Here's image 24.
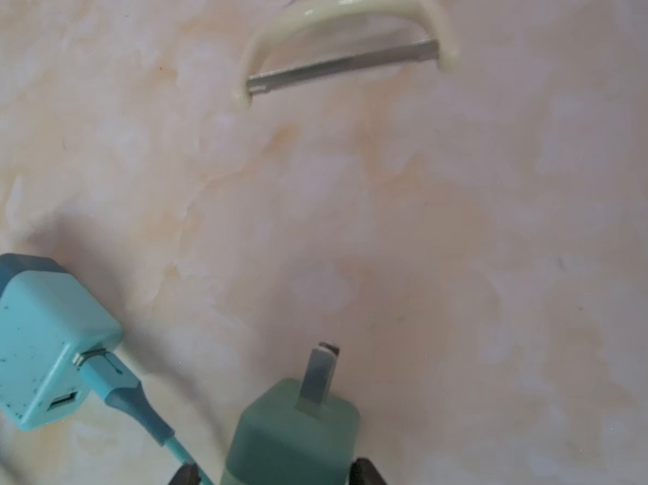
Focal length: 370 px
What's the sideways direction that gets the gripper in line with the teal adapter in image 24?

left

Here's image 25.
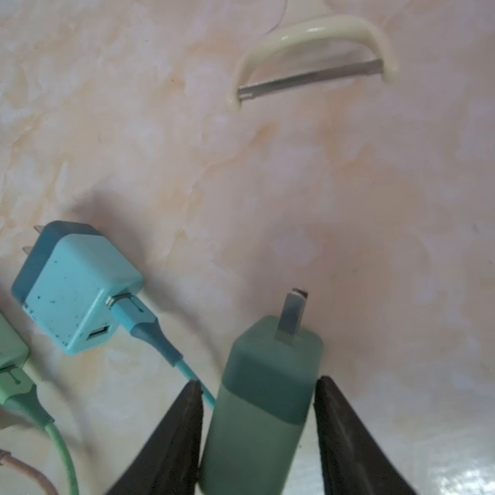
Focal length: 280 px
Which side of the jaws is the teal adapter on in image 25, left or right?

left

